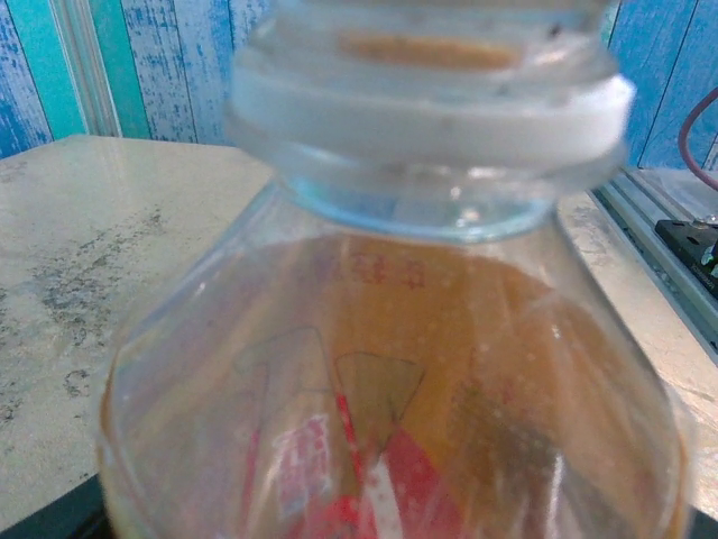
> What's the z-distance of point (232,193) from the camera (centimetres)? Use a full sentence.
The camera sees point (232,193) at a depth of 46.4 cm.
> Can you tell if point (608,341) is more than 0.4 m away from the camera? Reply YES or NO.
NO
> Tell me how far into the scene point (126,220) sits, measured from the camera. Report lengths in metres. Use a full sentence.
Looking through the camera, point (126,220) is about 0.401 m away.
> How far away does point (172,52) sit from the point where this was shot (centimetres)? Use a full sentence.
The camera is separated from point (172,52) by 62.9 cm.
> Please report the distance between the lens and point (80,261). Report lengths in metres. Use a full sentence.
Point (80,261) has a depth from the camera of 0.335 m.
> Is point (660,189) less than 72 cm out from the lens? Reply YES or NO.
YES
